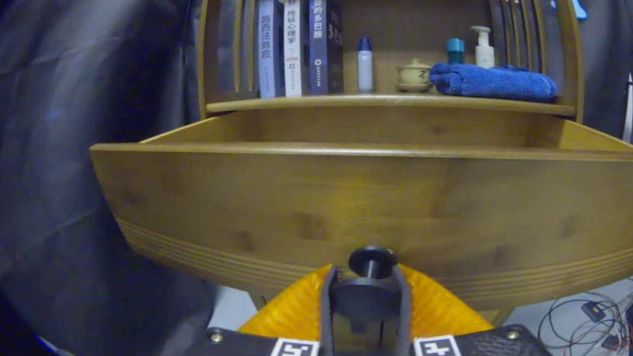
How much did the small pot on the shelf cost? Can't tell from the photo.
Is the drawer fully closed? No, the drawer is pulled open.
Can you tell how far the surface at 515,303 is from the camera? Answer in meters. 0.137 m
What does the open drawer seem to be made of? The drawer seems to be made of wood.
